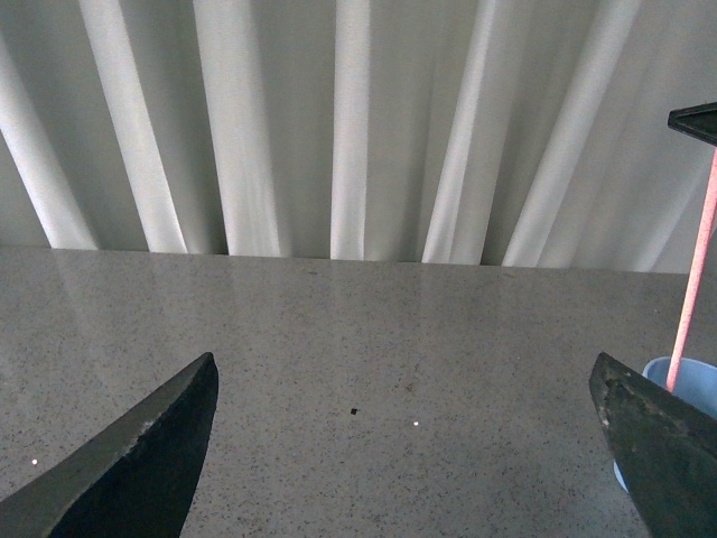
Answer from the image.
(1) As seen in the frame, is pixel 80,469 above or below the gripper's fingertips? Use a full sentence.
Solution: Pixel 80,469 appears below the gripper's fingertips in the frame.
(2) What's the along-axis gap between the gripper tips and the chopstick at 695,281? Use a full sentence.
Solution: The gripper's remaining advance to be level with the chopstick at 695,281 is 16.8 centimetres.
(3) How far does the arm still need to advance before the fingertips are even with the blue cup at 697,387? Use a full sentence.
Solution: The approach-axis offset between the TCP and the blue cup at 697,387 is 17.9 centimetres.
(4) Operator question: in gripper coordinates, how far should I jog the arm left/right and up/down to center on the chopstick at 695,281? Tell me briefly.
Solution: Move 20.9 centimetres right and 7.7 centimetres down.
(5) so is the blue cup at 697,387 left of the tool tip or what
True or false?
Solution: false
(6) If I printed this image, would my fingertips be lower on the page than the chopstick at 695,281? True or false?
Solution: True.
